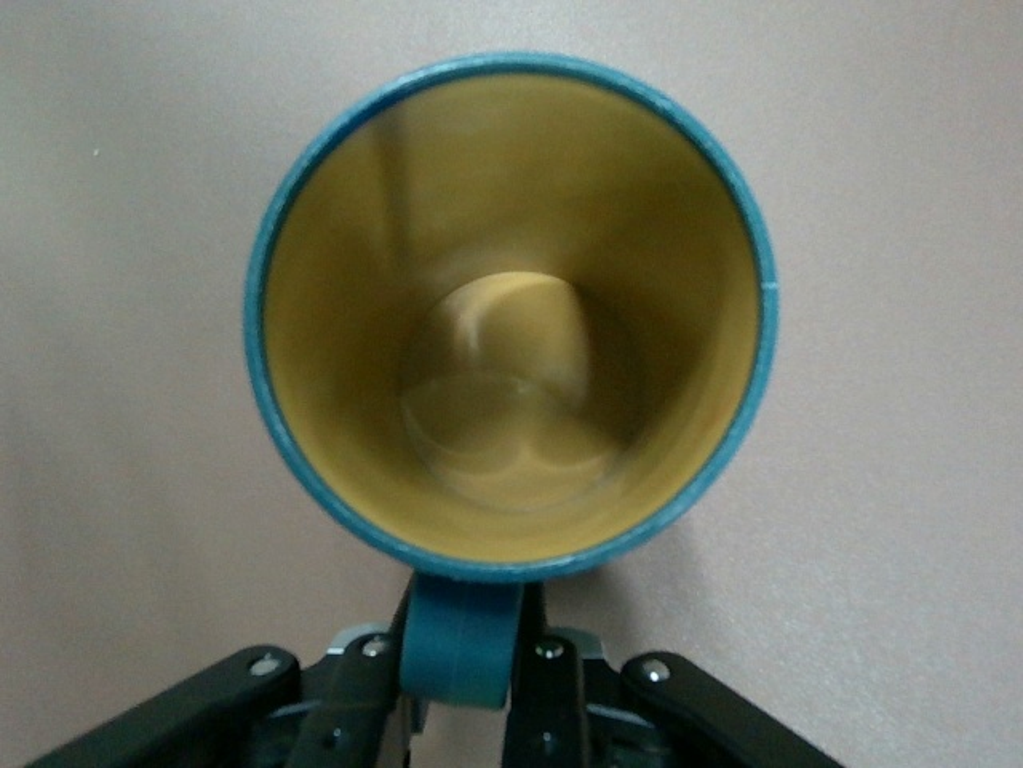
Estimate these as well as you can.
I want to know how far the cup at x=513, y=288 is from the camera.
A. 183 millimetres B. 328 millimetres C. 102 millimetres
A
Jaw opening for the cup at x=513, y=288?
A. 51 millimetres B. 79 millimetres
B
